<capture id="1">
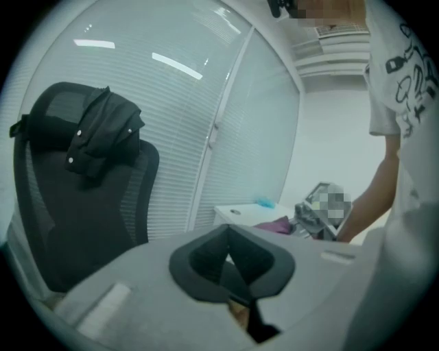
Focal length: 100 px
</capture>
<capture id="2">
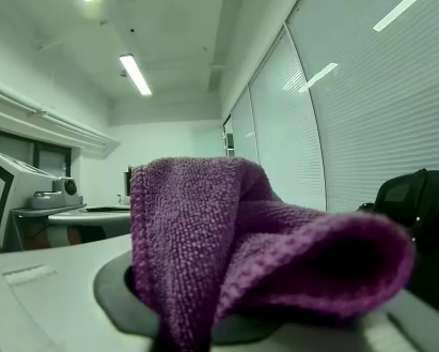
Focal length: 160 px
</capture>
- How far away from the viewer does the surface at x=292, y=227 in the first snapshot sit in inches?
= 7.2
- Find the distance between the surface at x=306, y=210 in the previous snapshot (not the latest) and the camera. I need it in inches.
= 6.8
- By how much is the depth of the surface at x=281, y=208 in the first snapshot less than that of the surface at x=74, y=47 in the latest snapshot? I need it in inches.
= 24.2
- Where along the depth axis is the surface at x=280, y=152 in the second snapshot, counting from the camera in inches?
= 64.0
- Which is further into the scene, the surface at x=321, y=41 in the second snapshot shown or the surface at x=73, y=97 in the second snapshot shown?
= surface at x=73, y=97 in the second snapshot shown
